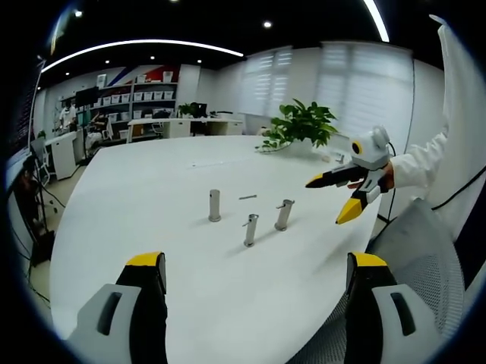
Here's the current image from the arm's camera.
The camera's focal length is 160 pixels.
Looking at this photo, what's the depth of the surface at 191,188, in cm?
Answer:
That's 42.4 cm.
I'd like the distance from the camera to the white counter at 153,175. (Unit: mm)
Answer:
The white counter at 153,175 sits about 458 mm away.
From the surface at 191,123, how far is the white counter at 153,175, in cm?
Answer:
Around 375.1 cm.
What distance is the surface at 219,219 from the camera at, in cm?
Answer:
The camera is 32.1 cm from the surface at 219,219.
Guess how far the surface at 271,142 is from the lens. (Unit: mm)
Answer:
It's 898 mm away.
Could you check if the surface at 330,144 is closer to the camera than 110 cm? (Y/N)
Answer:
N
